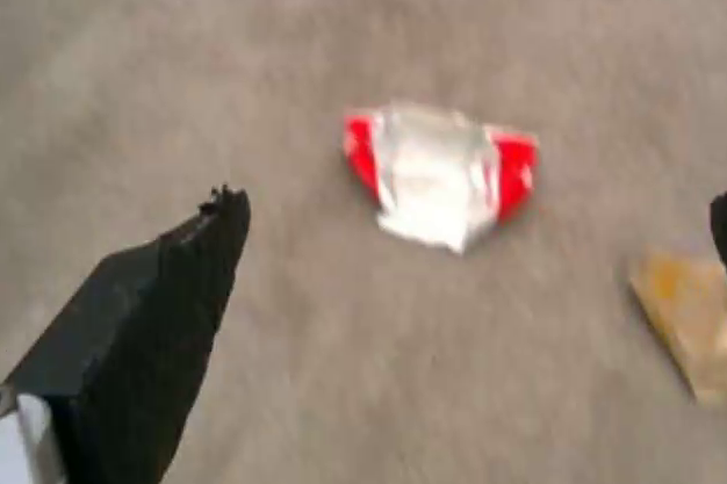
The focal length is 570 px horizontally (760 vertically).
What's the real length of the red-and-white paper scrap at (441, 172), longest dimension? Use inches. 5.6 inches
Give me the range from the camera to the red-and-white paper scrap at (441, 172). Use inches. 16.8 inches
Work out how far the tan paper scrap at (704, 326) is from the camera's viewpoint. Use inches. 14.8 inches
